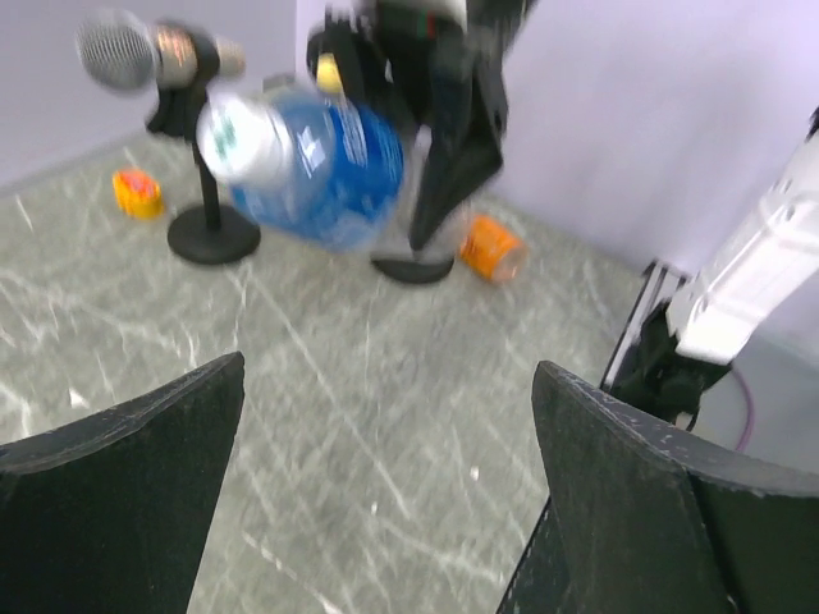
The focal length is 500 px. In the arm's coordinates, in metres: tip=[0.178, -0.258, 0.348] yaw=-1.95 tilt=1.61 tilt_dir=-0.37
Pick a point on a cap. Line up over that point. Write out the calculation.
Cap: at (246, 147)
Going straight down, the gripper lands at: (317, 606)
Gap right in the picture ~ -0.060 m
Gap up in the picture ~ 0.087 m
Picture right, in the arm's axes = (cos(yaw), sin(yaw)) = (cos(-1.95), sin(-1.95)) = (-0.370, -0.929)
Picture up, in the arm's axes = (-sin(yaw), cos(yaw)) = (0.929, -0.370)
Move = gap right * picture right + gap up * picture up = -0.060 * (-0.370, -0.929) + 0.087 * (0.929, -0.370) = (0.103, 0.024) m
Target = tip + move = (0.178, -0.258) + (0.103, 0.024) = (0.281, -0.234) m
Length of the move = sqrt(0.103**2 + 0.024**2) = 0.106 m
Lined up already (within 0.02 m)? 0.106 >= 0.02, so no
